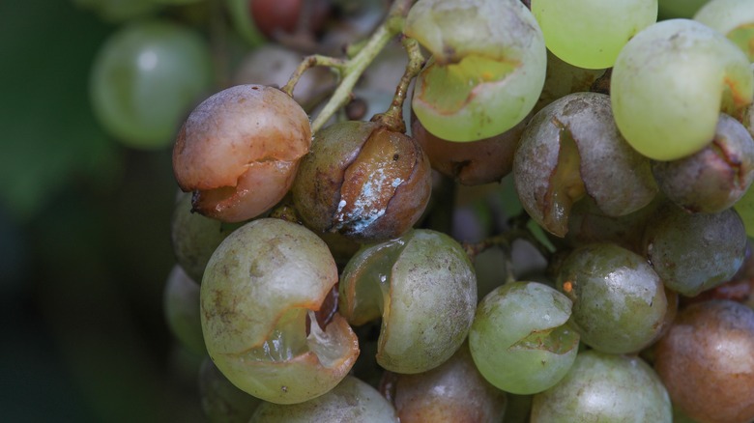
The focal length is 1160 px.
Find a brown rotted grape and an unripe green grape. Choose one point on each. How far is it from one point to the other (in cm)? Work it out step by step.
Brown rotted grape: pixel (362, 182), depth ≈ 10.3 cm
Unripe green grape: pixel (275, 313), depth ≈ 9.8 cm
Difference in the image plane ≈ 1.3 cm
Depth difference = 10.3 - 9.8 = 0.5 cm
Distance = √(difference in the image plane² + depth difference²) = √(1.3² + 0.5²) = 1.4 cm
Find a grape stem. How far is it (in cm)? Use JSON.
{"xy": [402, 89], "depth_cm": 10.8}
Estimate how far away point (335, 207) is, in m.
0.10
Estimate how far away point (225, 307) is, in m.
0.10
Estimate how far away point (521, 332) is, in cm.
10.3
